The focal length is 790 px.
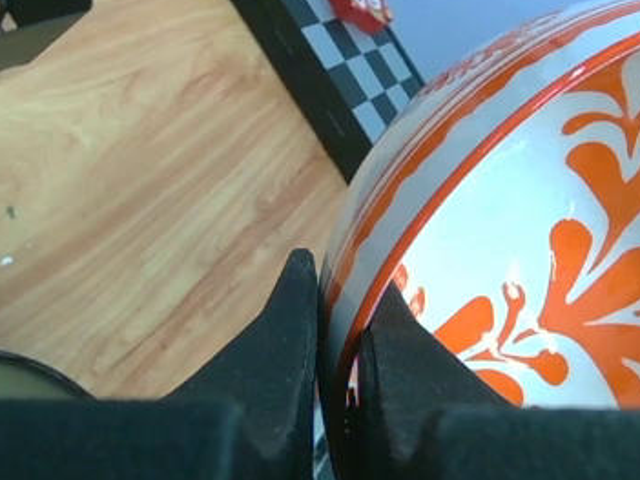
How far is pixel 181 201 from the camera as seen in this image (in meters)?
0.458

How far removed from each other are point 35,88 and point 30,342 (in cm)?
13.9

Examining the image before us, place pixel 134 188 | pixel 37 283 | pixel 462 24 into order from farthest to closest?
pixel 462 24, pixel 134 188, pixel 37 283

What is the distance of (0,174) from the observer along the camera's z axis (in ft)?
1.216

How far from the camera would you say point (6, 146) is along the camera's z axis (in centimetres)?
37.9

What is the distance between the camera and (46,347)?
353mm

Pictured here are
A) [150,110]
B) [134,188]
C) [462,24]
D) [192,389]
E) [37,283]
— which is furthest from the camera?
[462,24]

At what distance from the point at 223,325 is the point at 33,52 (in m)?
0.175

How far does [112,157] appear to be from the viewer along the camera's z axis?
16.96 inches

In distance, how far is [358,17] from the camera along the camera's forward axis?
646mm

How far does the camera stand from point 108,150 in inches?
17.00

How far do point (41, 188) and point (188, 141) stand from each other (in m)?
0.120

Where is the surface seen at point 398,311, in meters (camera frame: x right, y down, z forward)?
(0.011, 0.010, 0.113)

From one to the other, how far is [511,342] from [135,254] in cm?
27.8

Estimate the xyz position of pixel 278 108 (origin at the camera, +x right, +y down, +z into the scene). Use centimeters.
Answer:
(-3.1, -9.8, 57.9)

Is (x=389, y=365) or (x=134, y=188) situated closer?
(x=389, y=365)

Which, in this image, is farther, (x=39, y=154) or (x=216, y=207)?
(x=216, y=207)

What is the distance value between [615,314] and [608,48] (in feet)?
0.279

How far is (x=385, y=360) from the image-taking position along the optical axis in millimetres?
95

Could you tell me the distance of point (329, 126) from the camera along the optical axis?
59.9 cm

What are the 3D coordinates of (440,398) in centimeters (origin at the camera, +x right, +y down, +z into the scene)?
(1.3, 1.6, 8.4)

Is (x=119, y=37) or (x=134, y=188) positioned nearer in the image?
(x=134, y=188)

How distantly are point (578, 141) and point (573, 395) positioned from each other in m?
0.057
